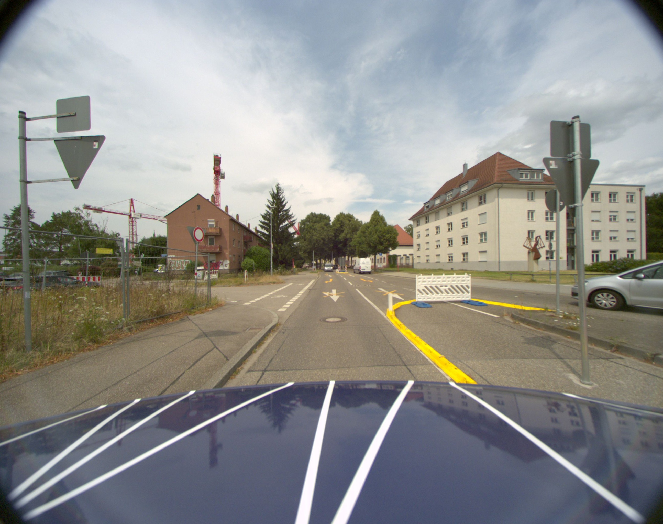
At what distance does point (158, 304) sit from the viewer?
600cm

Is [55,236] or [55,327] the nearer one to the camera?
[55,327]

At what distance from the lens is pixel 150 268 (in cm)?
5187

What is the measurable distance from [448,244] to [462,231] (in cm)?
431

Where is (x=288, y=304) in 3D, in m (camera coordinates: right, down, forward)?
(-1.92, 1.75, 10.15)

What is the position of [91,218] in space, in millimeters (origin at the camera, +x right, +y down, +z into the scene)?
(-47713, -9035, 46023)

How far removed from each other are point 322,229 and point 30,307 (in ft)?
192

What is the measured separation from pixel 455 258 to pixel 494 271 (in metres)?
9.51

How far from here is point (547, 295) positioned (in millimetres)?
11463

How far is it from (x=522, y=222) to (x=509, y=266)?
619cm

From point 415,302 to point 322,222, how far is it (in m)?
63.1

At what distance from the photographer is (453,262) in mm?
39787

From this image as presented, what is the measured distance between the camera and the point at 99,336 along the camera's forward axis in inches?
168

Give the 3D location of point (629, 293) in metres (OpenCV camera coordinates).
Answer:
(8.46, 0.82, 6.64)

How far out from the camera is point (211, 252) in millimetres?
37278

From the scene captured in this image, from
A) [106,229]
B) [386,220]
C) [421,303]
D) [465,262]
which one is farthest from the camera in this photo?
[106,229]

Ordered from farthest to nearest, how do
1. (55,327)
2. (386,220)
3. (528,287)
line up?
(386,220) > (528,287) > (55,327)

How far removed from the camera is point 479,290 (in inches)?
549

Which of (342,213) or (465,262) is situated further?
(342,213)

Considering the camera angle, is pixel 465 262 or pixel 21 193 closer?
pixel 21 193

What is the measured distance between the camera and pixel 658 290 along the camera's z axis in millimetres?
6209

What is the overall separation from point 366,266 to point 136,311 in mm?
33064

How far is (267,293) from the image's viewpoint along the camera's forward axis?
1463 centimetres
